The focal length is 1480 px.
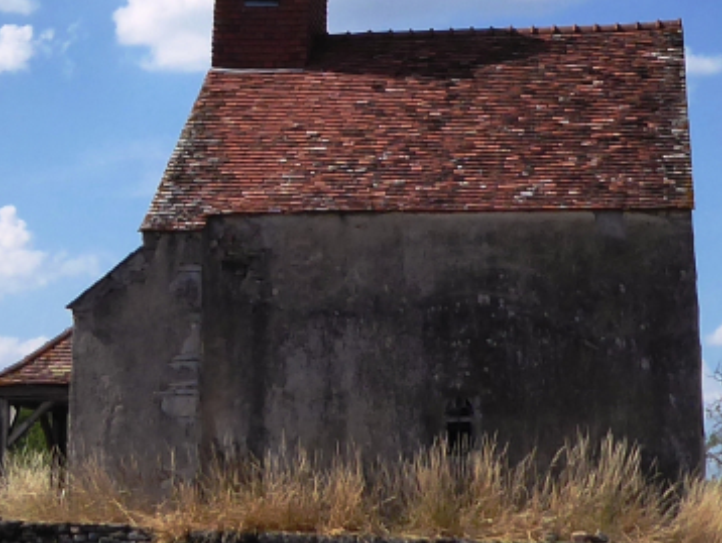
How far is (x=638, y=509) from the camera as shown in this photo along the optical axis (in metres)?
17.8

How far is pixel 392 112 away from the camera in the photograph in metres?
22.7

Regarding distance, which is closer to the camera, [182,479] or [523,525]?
[523,525]

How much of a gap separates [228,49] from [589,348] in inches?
324

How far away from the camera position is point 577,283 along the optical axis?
20.3 metres

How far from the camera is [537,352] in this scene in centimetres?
2032

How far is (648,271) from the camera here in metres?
20.2

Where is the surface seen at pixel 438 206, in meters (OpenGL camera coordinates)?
(1.07, 0.89, -20.50)

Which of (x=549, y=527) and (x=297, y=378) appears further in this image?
(x=297, y=378)

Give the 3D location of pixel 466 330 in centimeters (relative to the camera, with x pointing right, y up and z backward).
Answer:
(145, -79, -2046)

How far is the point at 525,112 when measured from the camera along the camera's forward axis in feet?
73.1

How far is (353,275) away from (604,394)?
376cm

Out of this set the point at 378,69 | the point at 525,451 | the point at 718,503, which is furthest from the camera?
the point at 378,69

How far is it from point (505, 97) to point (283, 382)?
18.6ft

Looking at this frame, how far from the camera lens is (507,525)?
17.2 meters

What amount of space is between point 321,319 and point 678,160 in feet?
18.0

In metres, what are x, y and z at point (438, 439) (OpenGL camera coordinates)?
(1.04, -2.24, -20.20)

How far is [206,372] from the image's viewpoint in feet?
68.6

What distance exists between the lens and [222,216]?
2115 centimetres

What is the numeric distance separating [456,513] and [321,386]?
3738 millimetres

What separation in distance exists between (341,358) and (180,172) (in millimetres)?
3830

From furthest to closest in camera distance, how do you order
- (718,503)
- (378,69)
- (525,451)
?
(378,69), (525,451), (718,503)

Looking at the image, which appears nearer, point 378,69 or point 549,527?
point 549,527
